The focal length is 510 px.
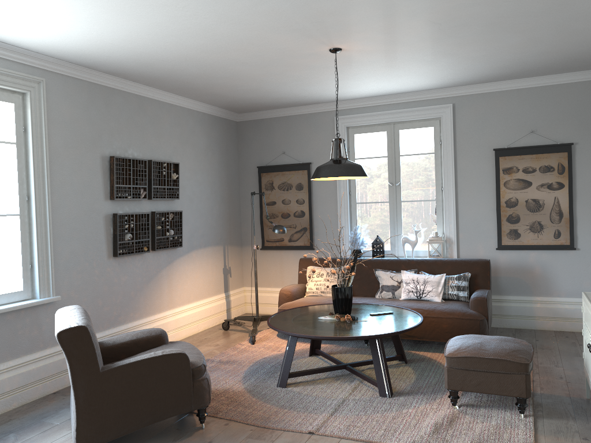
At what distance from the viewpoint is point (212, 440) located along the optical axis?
319 centimetres

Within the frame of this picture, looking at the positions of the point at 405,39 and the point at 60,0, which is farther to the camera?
the point at 405,39

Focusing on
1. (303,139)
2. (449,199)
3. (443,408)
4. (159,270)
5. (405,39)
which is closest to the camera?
(443,408)

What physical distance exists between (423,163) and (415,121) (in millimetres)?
520

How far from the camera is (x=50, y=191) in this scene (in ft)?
13.9

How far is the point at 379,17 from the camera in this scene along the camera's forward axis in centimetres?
356

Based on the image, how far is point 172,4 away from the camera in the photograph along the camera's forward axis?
3.21 m

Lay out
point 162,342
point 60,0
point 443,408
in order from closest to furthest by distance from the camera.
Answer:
point 60,0 → point 443,408 → point 162,342

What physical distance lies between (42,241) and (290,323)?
6.93 feet

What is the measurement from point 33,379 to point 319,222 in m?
3.74

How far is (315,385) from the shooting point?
161 inches

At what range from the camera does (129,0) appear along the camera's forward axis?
3127 mm

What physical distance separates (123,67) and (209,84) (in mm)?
973

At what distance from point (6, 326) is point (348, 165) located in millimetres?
2898

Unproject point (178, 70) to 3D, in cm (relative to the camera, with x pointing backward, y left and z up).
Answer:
(-471, 108, 136)

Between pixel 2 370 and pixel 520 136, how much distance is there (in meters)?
5.40

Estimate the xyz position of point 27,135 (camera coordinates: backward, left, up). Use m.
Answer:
(-4.09, 2.14, 0.66)

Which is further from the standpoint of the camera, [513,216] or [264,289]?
[264,289]

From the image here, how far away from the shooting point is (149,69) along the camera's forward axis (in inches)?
183

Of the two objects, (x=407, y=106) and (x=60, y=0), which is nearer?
(x=60, y=0)

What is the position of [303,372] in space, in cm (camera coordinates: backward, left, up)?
(-415, -6, -125)

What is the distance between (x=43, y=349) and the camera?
4145mm

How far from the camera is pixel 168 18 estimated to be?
3440 millimetres
